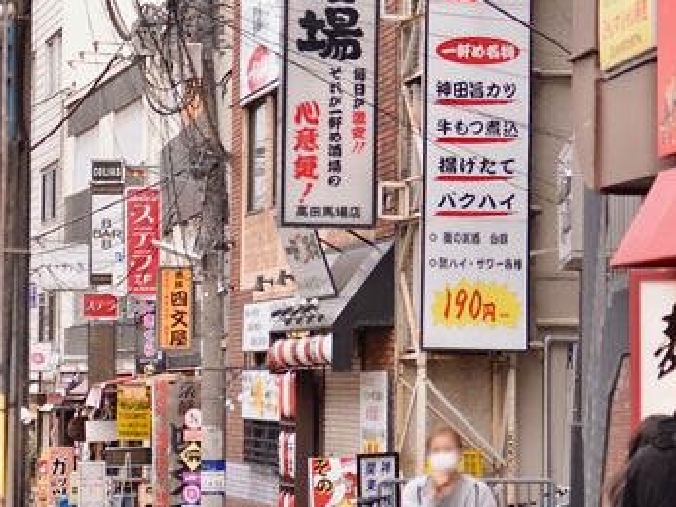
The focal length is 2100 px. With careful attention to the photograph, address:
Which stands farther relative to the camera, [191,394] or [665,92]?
[191,394]

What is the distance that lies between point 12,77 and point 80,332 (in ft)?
149

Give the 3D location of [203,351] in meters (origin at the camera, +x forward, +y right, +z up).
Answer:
(35.28, -2.25, -1.64)

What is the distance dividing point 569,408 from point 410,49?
4931mm

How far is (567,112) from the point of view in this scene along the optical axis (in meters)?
24.6

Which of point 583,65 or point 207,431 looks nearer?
point 583,65

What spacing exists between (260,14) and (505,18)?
31.3ft

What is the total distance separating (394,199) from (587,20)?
10115 mm

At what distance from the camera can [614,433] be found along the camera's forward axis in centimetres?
1625

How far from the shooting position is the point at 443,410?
82.8 feet

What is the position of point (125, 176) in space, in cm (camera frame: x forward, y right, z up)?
(4944, -499, 181)

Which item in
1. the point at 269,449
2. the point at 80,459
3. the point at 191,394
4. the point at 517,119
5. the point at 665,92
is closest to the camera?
the point at 665,92

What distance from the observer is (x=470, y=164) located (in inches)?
943

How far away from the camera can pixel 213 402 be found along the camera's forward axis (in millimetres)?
35406

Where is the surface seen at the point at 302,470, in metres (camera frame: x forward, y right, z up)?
(30.37, -0.50, -3.12)

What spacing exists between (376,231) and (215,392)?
30.0ft

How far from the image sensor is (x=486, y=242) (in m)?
24.2

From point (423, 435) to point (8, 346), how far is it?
10.8 metres

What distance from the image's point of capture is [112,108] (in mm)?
56882

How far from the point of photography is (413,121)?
1009 inches

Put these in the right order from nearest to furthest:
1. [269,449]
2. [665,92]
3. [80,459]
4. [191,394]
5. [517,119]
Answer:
[665,92] < [517,119] < [269,449] < [191,394] < [80,459]

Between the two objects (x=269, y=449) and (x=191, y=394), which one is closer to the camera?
(x=269, y=449)

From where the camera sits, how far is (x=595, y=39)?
16.1m
